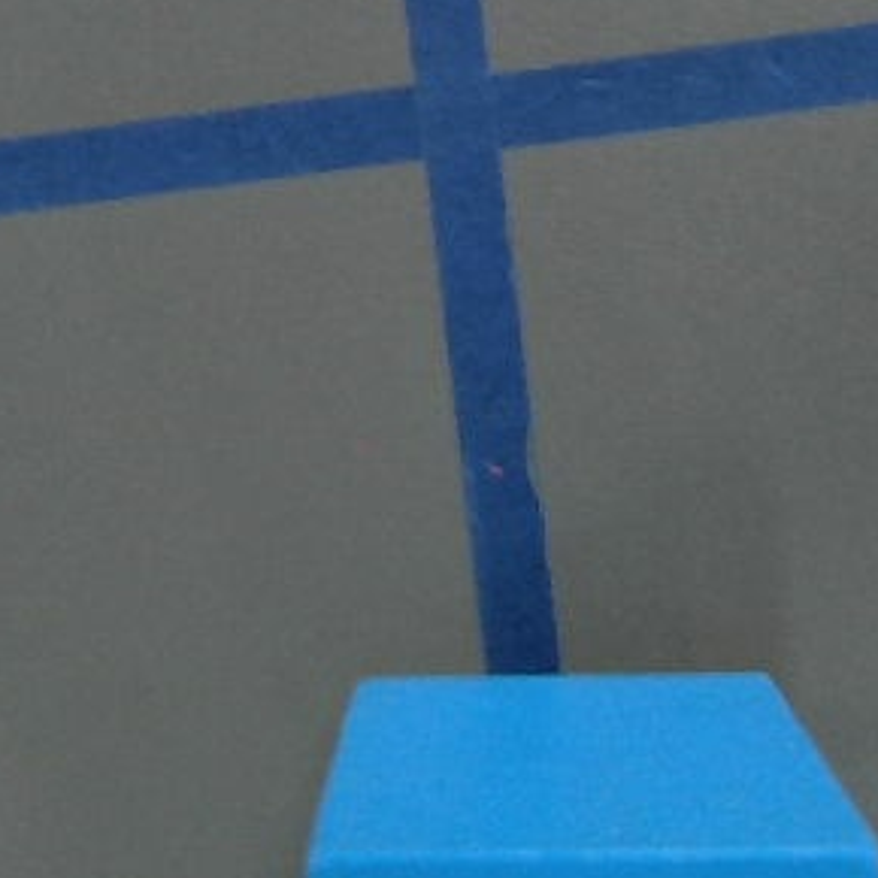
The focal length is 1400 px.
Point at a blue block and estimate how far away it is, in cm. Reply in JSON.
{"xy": [531, 837], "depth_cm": 11.6}
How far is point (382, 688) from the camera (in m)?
0.15
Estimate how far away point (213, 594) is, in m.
0.19
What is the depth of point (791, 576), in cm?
18.0
